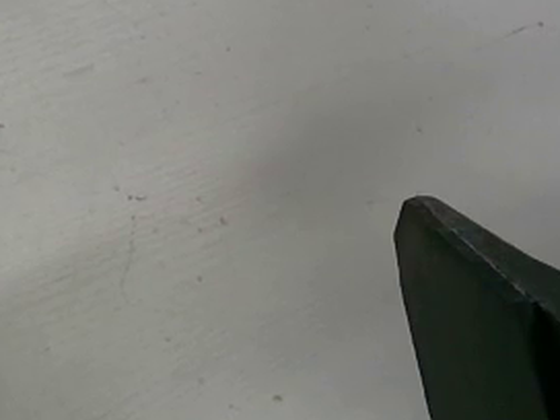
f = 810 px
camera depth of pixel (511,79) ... 37 cm.
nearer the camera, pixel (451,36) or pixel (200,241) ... Pixel (200,241).
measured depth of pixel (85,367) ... 27 cm.
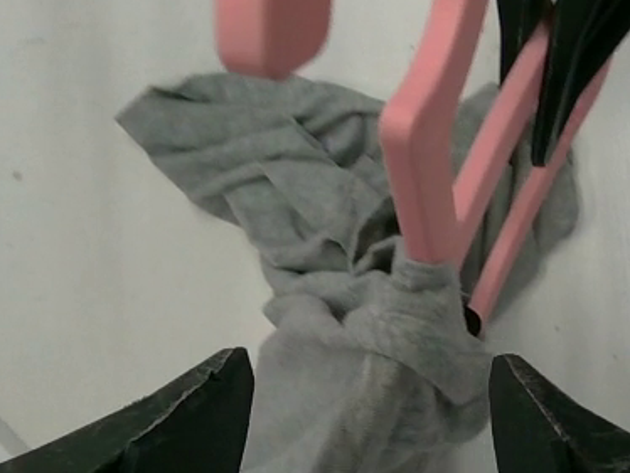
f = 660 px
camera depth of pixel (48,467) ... 9 cm.
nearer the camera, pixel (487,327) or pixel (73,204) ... Pixel (487,327).
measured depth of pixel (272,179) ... 43 cm.
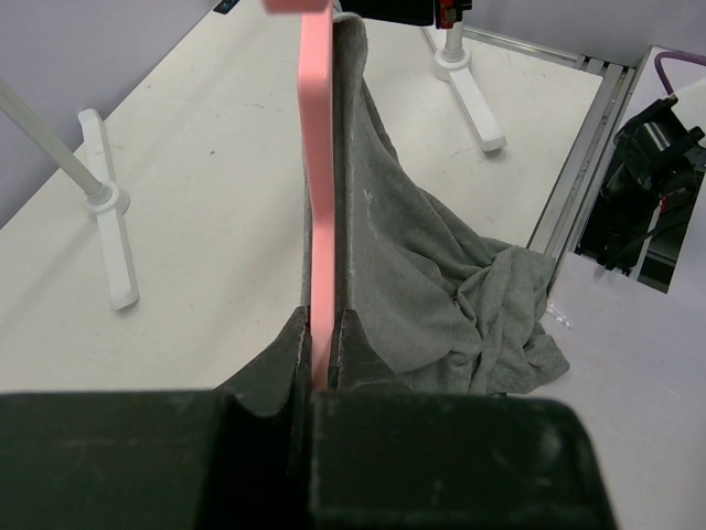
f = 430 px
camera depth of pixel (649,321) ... 51 cm.
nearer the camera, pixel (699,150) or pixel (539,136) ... Pixel (699,150).
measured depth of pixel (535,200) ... 59 cm.
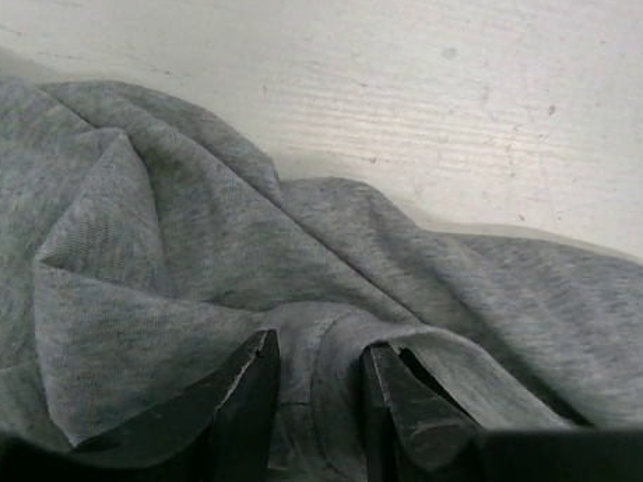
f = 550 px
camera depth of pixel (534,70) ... 19 cm.
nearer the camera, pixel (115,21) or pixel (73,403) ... Pixel (73,403).
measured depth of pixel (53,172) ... 15 cm.
